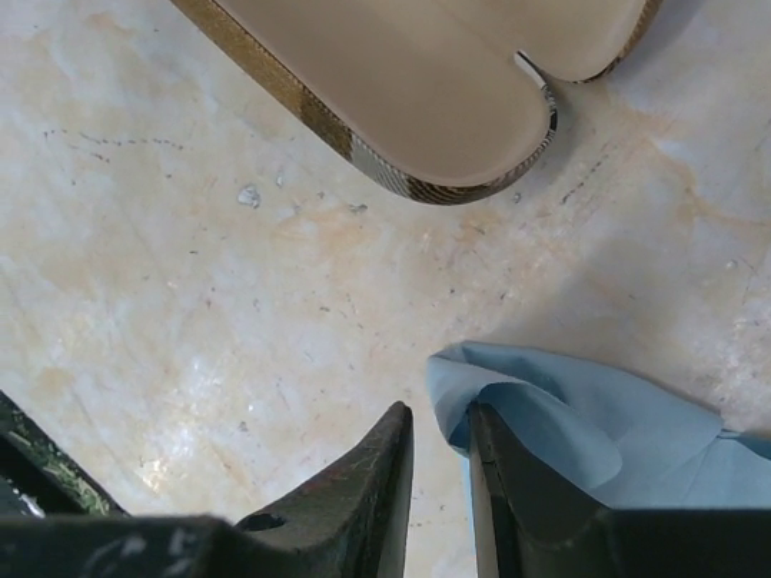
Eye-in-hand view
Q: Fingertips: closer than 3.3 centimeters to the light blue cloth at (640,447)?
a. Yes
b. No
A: b
